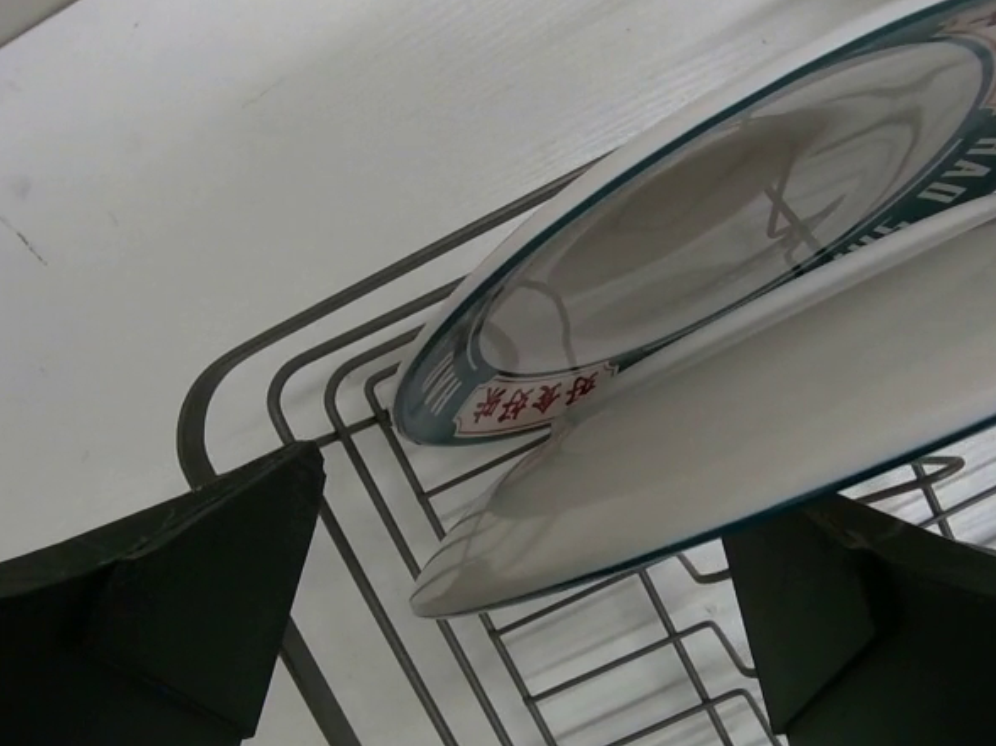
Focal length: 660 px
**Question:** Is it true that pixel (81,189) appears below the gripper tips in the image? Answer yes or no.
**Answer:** No.

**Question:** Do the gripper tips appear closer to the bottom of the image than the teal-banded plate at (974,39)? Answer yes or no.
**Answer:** Yes.

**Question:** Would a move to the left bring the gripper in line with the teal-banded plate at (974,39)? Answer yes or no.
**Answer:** no

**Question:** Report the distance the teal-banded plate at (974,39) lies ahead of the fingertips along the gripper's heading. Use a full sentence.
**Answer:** The along-axis distance from the fingertips to the teal-banded plate at (974,39) works out to 37 mm.

